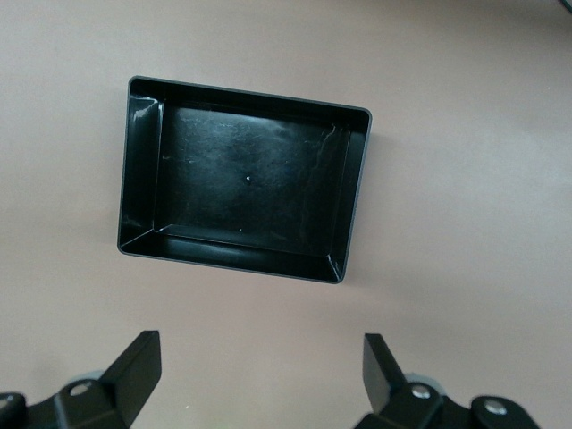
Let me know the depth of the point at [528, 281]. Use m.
around 0.586 meters
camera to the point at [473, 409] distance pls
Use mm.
around 98 millimeters
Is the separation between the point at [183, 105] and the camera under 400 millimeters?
no
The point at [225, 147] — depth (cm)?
around 56.2 centimeters
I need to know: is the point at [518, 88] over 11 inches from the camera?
yes
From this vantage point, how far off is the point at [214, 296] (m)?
around 0.600 meters
